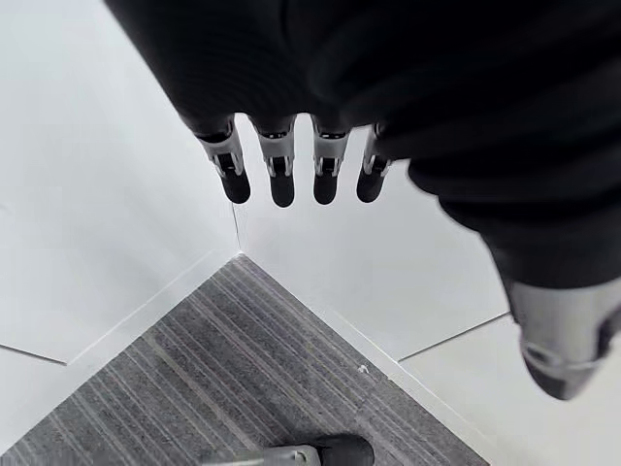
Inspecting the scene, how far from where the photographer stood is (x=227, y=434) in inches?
22.72

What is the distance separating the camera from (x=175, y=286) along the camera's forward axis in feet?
1.951

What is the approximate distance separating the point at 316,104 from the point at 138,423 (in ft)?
2.360

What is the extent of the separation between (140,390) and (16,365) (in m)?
0.235

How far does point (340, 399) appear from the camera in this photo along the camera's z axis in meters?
0.616

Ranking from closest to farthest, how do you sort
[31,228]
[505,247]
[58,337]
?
[505,247] < [31,228] < [58,337]

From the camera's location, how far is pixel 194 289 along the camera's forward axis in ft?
2.236

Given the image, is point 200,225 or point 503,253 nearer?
point 503,253

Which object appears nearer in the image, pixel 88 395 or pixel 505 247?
pixel 505 247

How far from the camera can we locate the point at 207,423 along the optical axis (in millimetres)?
581

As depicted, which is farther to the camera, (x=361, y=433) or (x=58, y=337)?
(x=361, y=433)

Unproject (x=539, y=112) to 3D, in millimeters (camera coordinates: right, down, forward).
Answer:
(35, -20, 47)

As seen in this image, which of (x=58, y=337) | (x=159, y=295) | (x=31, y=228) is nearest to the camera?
(x=31, y=228)

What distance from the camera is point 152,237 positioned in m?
0.432

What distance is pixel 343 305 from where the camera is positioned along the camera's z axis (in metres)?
0.529

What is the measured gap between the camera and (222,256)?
669 mm

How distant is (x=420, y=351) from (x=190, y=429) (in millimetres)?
468

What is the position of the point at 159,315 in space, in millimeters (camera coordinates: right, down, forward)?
(-342, 162, 639)

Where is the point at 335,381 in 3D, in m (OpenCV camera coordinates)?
(0.038, 0.302, 0.631)

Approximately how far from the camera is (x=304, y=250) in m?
0.492

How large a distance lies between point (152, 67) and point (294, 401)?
2.165ft

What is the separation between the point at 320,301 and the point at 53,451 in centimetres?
56.9

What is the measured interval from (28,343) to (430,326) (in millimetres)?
546
